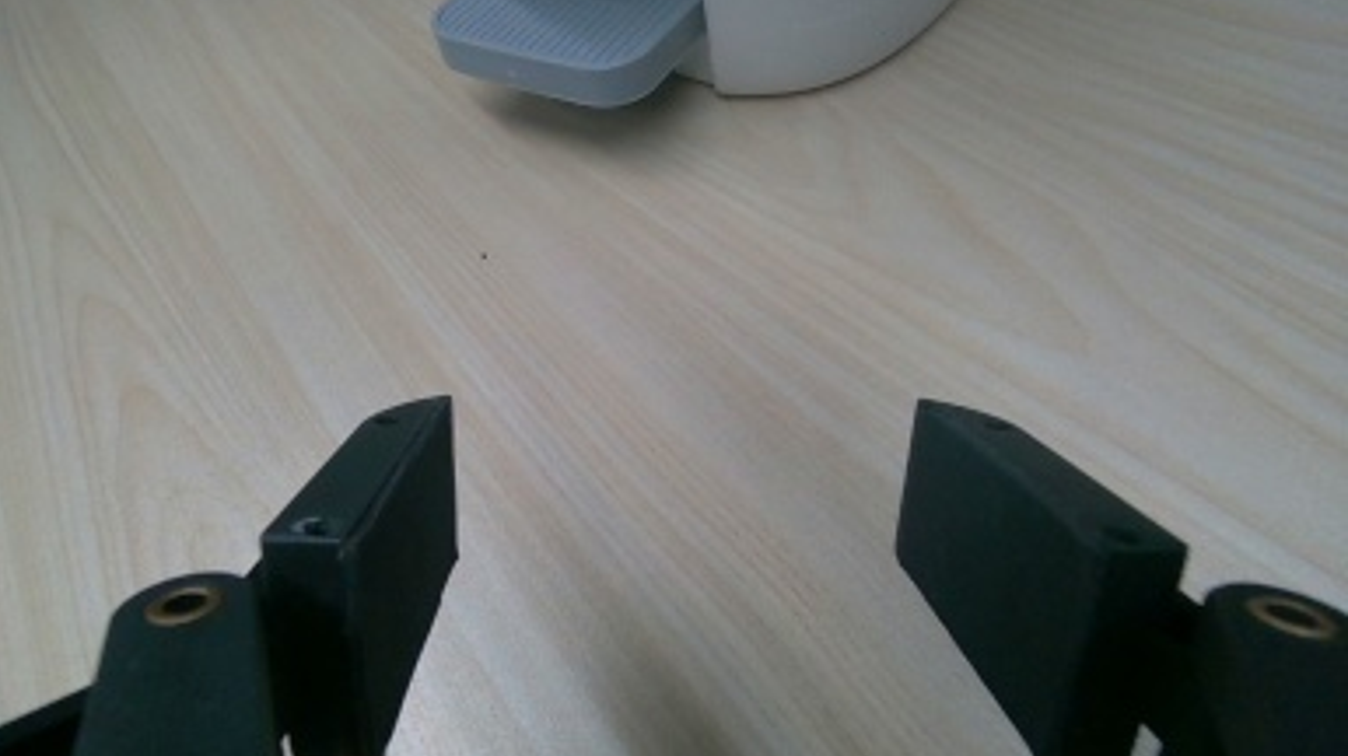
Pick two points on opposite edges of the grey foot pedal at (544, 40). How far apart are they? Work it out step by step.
Real size ≈ 6.6 cm
Endpoints: (439, 40), (695, 40)
Apparent size = 695 - 439 = 256 px
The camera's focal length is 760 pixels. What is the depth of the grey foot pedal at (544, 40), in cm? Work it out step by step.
Depth = focal length · real size / apparent size = 760 · 6.6 / 256 = 19.6 cm
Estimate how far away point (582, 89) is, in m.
0.183
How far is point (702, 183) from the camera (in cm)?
19.5
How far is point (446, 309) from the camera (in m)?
0.187
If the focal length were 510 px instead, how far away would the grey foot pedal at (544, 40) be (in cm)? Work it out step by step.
Depth = focal length · real size / apparent size = 510 · 6.6 / 256 = 13.1 cm
